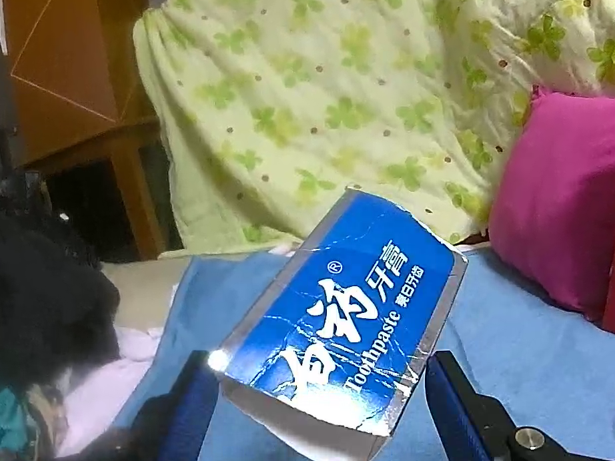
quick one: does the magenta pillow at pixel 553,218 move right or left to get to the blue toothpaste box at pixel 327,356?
Left.
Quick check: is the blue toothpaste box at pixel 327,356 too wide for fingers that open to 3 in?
Nope.
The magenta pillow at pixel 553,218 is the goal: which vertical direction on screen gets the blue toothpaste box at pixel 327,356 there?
Up.
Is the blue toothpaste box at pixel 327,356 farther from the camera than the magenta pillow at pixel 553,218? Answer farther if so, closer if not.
Closer.
